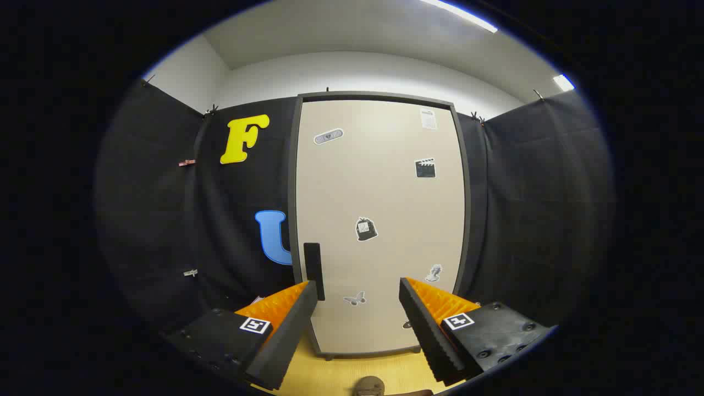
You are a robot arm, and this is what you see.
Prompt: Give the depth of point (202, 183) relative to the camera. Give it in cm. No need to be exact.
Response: 70 centimeters.

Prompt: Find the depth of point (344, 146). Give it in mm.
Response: 325 millimeters.

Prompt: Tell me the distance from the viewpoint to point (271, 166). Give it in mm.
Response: 774 millimeters.

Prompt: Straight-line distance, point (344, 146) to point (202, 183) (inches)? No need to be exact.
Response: 35 inches.

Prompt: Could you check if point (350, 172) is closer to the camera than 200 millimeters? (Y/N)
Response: N.

